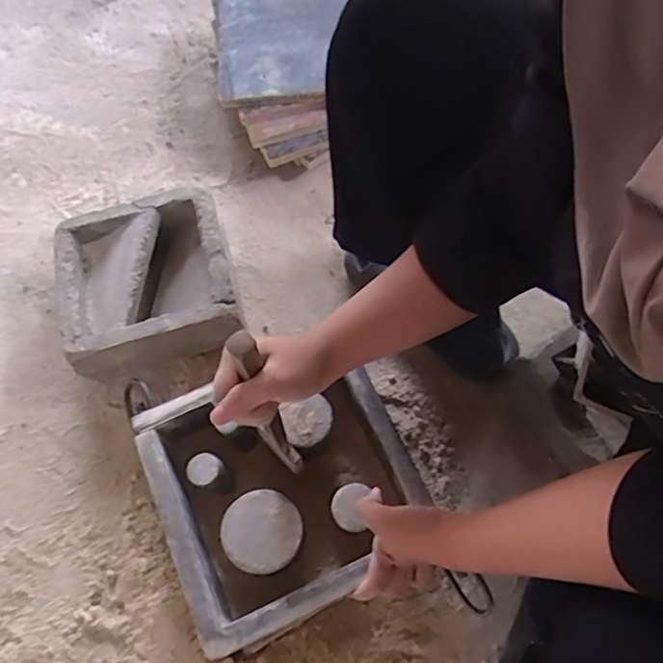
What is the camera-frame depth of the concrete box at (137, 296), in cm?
74.1
